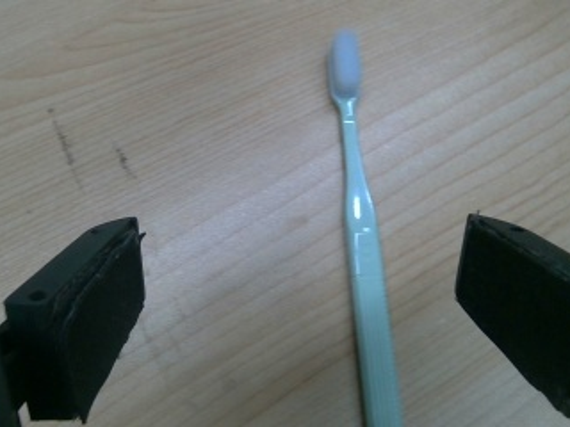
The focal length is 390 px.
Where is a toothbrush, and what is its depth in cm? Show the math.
Position in the image: (378, 383)
Opposite edges: (347, 231), (376, 227)
Apparent size = √((376 − 347)² + (231 − 227)²) = 29 px
Actual size ≈ 1.1 cm
Distance = focal length × actual size ÷ apparent size = 390 × 1.1 ÷ 29 = 14.8 cm
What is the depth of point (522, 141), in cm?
16.4
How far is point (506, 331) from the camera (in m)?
0.08
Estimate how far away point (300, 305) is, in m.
0.15
